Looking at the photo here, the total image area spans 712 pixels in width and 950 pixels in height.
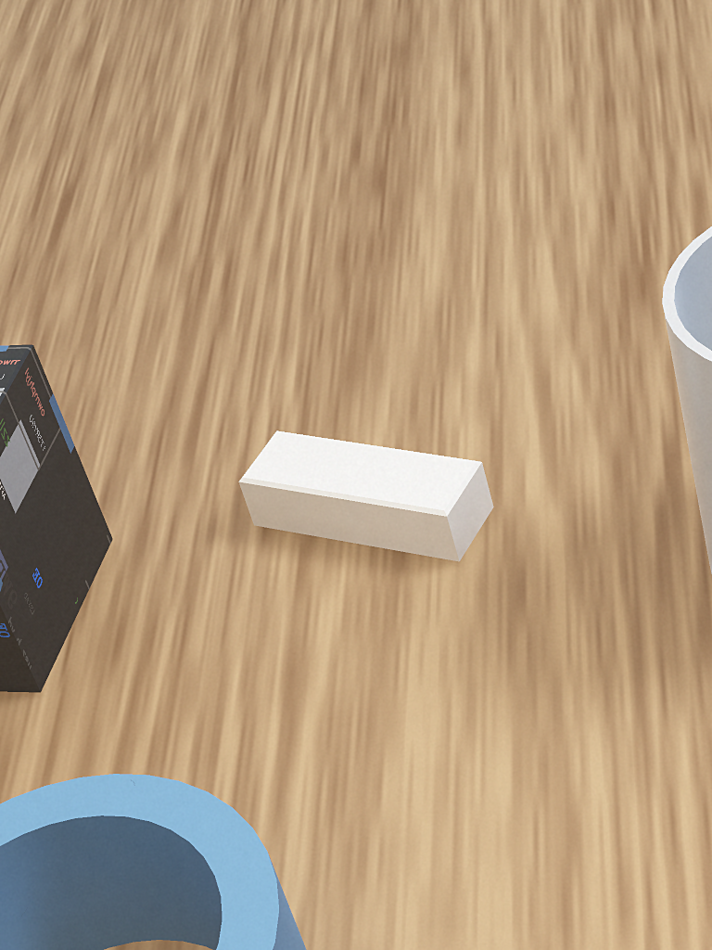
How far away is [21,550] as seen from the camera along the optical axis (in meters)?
0.62

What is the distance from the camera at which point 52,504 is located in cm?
64.3

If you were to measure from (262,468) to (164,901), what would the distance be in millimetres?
159

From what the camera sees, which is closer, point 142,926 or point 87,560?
point 142,926

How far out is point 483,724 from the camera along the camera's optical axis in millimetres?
586

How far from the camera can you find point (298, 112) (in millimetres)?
858

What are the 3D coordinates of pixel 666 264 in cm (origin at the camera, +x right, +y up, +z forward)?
(10.2, 6.9, 72.4)

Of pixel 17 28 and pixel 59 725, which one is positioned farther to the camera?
pixel 17 28

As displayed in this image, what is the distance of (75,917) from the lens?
547 millimetres

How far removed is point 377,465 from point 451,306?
4.16 inches

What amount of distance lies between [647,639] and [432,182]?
10.12 inches

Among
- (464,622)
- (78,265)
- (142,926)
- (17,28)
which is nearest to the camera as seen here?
(142,926)

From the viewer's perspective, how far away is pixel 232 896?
496 mm

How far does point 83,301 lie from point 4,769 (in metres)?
0.23

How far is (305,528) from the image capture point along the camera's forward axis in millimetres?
659

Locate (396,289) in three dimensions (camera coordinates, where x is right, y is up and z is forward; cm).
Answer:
(1.4, 6.3, 75.0)

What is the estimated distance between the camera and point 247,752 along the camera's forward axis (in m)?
0.60
